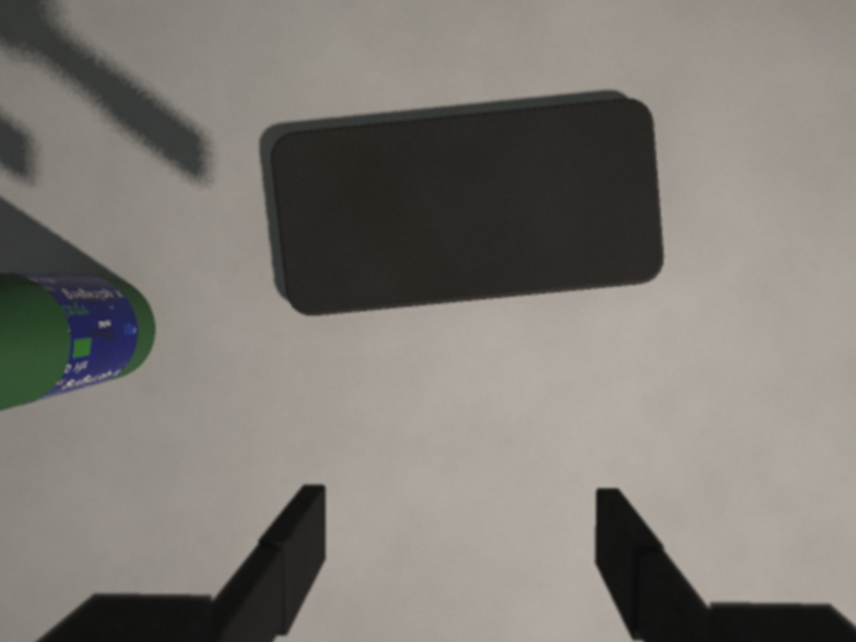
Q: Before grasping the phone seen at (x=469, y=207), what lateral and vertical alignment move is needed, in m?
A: Shift it 0.003 m to the right and 0.085 m up.
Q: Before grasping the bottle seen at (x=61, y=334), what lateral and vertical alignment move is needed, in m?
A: Shift it 0.131 m to the left and 0.037 m up.
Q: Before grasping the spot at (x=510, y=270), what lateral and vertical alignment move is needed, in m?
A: Shift it 0.020 m to the right and 0.060 m up.
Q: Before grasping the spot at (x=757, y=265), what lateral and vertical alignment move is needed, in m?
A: Shift it 0.126 m to the right and 0.062 m up.
